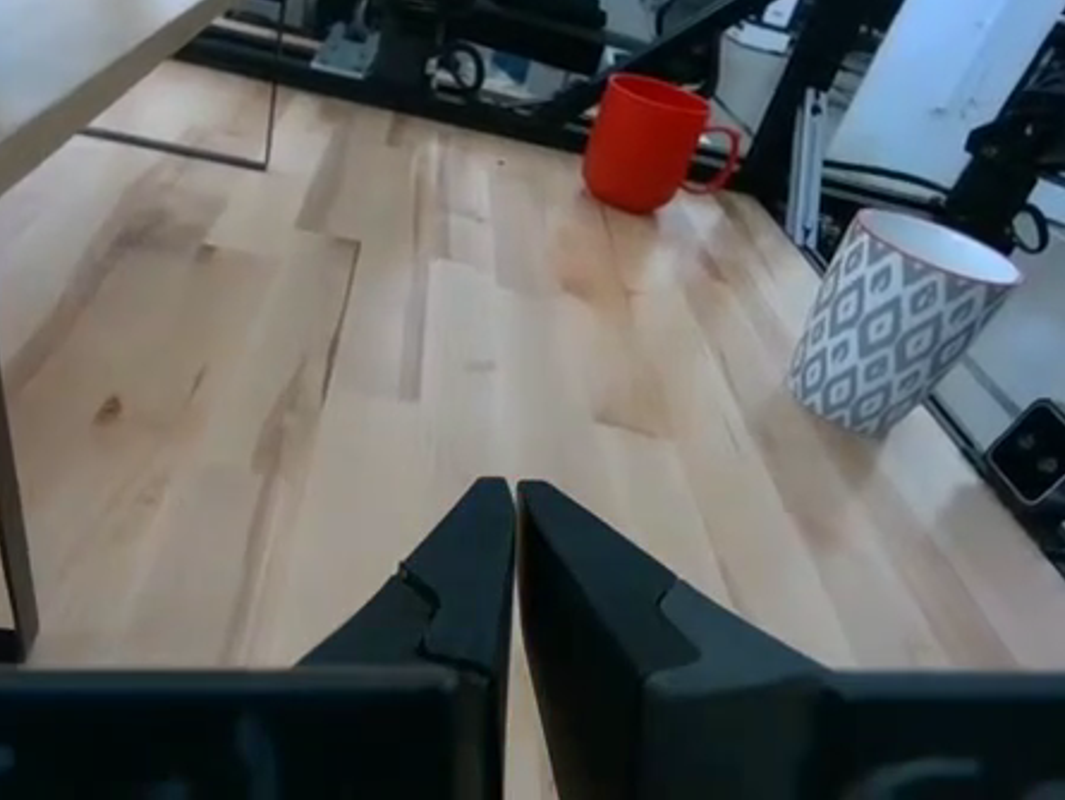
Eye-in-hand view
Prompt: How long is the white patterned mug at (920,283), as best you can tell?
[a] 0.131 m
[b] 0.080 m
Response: [a] 0.131 m

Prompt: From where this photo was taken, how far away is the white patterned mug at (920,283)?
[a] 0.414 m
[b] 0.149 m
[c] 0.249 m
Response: [a] 0.414 m

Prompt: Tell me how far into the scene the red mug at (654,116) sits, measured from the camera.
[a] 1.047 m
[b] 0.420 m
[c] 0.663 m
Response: [c] 0.663 m

